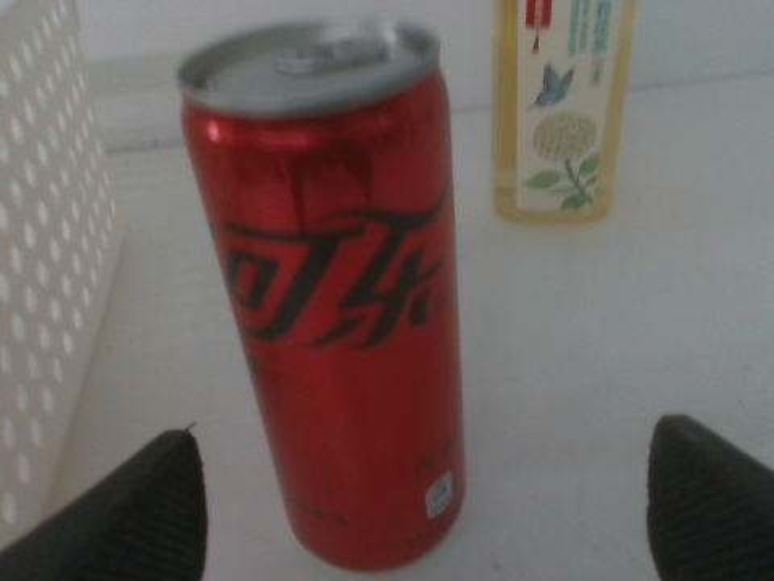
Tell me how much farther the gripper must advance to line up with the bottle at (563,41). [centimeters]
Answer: Around 21.7 cm forward.
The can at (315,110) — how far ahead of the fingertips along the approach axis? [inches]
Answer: It's 1.2 in.
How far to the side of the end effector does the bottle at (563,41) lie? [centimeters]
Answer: It's 6.4 cm right.
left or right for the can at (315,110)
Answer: Confirmed: left.
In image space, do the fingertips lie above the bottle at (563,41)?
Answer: No.
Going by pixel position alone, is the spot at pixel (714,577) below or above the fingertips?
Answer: In the camera image, the spot at pixel (714,577) is below the fingertips.
